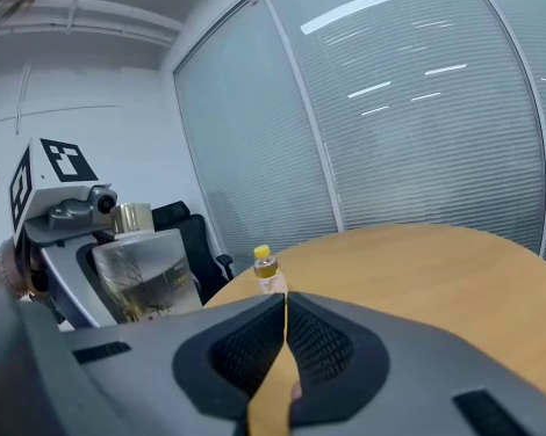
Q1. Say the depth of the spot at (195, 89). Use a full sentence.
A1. The camera is separated from the spot at (195, 89) by 113.3 cm.

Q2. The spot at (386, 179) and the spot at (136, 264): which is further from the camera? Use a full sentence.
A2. Of the spot at (386, 179) and the spot at (136, 264), the more distant from the viewpoint is the spot at (386, 179).

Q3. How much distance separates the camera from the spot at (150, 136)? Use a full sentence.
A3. The spot at (150, 136) appears at a camera distance of 132.0 cm.

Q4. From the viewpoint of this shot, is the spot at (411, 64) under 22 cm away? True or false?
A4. false

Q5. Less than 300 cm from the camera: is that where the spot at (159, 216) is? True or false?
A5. true

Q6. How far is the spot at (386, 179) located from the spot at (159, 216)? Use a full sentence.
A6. The spot at (386, 179) and the spot at (159, 216) are 156.3 cm apart.

